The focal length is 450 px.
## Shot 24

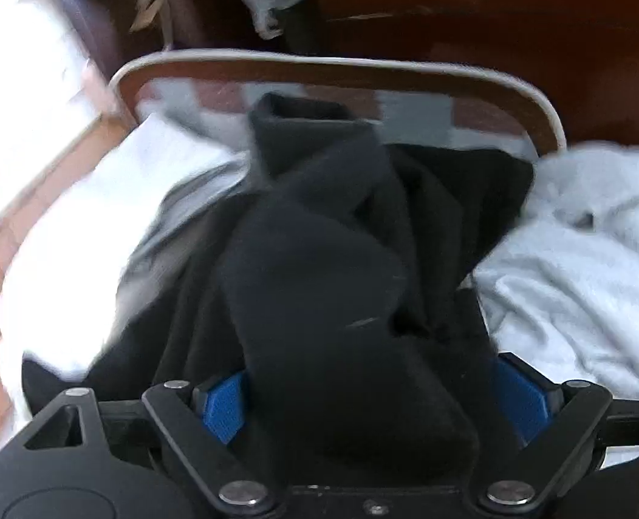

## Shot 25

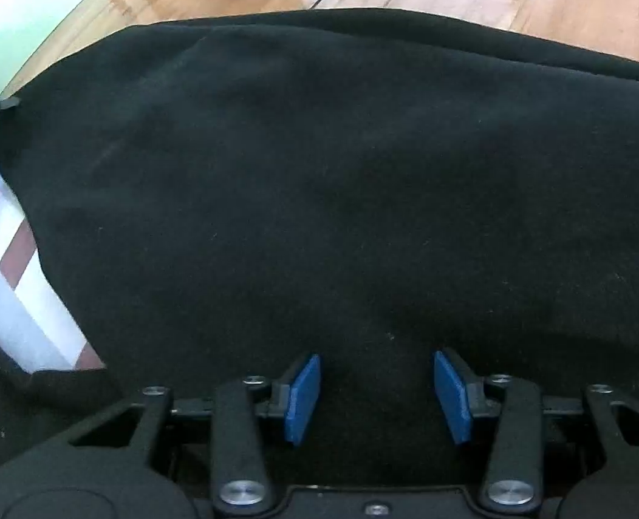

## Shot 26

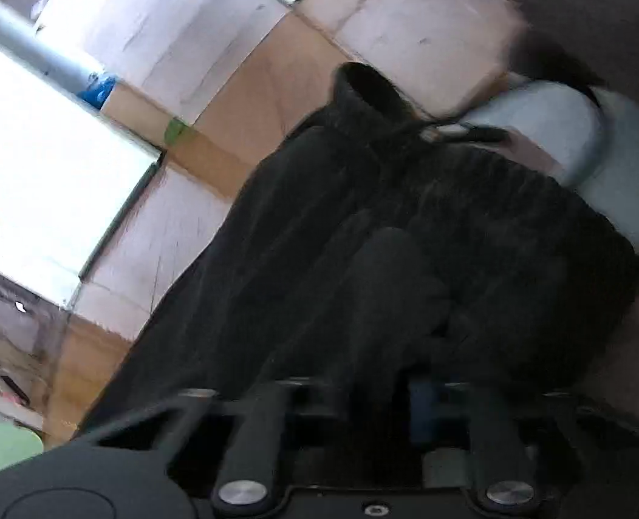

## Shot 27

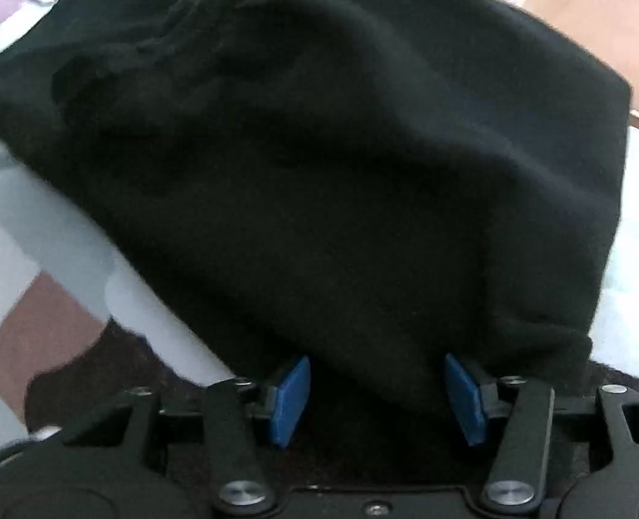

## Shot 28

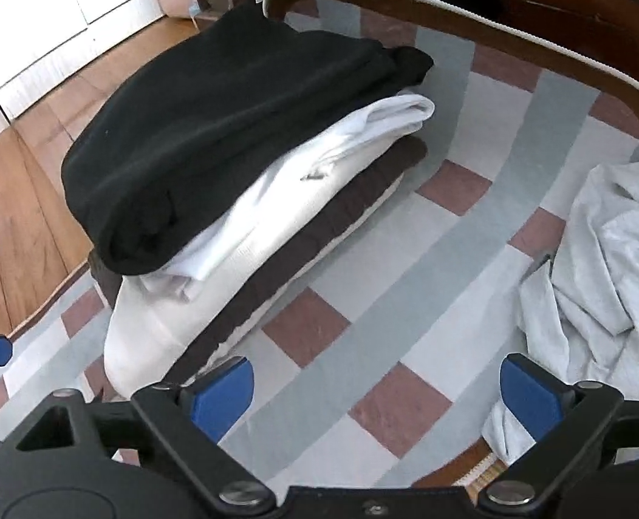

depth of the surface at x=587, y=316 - 0.33 m
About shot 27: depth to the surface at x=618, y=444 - 0.06 m
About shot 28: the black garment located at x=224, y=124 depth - 0.34 m
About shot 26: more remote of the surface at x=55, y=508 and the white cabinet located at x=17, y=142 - the white cabinet located at x=17, y=142
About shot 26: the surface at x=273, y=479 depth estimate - 0.06 m
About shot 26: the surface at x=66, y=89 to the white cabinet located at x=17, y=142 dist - 0.29 m
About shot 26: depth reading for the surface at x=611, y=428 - 0.07 m
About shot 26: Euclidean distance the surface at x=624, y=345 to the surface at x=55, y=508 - 0.19 m
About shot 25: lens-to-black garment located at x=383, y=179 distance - 0.17 m
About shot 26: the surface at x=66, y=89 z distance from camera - 1.26 m
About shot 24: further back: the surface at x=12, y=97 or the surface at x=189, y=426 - the surface at x=12, y=97
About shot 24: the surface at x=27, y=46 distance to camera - 1.21 m
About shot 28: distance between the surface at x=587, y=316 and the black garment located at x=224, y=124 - 0.34 m
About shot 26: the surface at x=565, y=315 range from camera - 0.13 m
